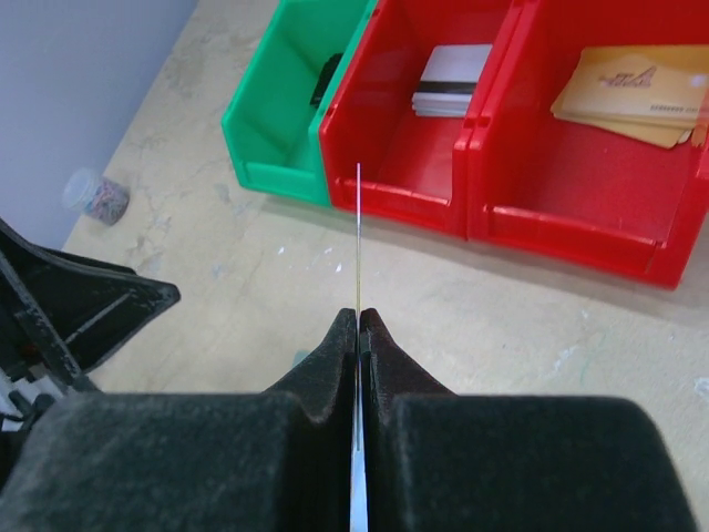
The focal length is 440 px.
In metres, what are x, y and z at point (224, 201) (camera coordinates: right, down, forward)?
(-0.152, -0.078, 0.480)

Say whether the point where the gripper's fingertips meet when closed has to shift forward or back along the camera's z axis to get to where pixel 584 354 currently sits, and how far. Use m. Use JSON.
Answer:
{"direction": "forward", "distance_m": 0.112}

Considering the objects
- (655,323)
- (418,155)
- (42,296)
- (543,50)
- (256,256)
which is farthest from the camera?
(256,256)

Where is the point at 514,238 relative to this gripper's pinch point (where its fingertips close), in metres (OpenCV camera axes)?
(0.098, -0.037, 0.125)

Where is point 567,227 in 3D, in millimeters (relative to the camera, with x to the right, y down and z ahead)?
(118, -25, 249)

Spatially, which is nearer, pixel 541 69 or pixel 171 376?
pixel 541 69

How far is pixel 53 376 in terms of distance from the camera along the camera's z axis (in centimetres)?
23.7

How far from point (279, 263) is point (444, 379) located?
0.19m

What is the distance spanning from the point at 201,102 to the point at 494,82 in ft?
1.45

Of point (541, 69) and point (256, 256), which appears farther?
point (256, 256)

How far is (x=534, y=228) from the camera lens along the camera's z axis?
0.859 ft

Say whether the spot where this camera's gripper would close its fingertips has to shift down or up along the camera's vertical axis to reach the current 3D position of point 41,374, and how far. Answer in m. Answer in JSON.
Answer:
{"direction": "down", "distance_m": 0.041}

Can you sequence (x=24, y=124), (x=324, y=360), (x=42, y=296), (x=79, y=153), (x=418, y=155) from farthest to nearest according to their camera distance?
(x=79, y=153)
(x=24, y=124)
(x=418, y=155)
(x=42, y=296)
(x=324, y=360)

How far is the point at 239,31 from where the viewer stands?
58.2 centimetres

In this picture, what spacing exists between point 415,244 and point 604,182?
5.38 inches

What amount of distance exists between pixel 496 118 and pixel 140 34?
0.64 m

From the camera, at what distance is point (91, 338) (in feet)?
0.83

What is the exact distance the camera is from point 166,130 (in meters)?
0.59

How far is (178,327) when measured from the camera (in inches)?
17.77

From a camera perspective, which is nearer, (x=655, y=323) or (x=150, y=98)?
(x=655, y=323)

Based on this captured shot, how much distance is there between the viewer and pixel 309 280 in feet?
1.26

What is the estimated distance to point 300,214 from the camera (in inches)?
16.36

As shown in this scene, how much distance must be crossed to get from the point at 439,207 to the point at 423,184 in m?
0.06

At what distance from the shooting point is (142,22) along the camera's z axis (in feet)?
2.14

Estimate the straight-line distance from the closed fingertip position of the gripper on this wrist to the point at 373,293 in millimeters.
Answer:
199

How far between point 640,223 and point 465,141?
122 mm

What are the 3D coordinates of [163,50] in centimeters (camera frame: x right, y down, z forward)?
(-31.6, -35.2, 68.5)
